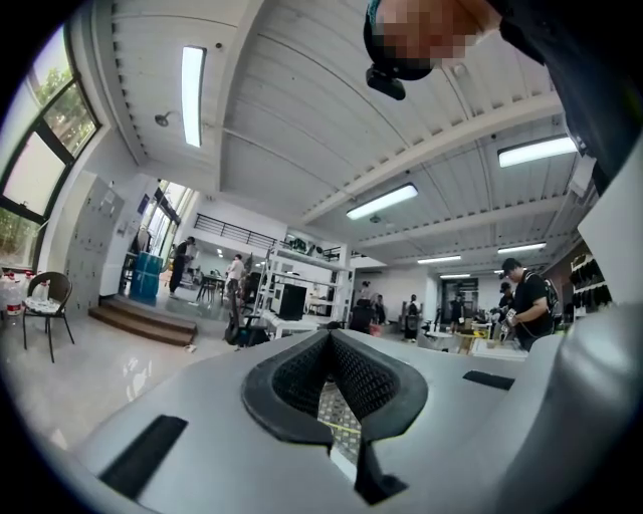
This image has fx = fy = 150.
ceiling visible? Yep
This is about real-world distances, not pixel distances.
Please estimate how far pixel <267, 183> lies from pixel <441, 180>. 8.8 ft
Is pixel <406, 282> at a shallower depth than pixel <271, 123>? Nope
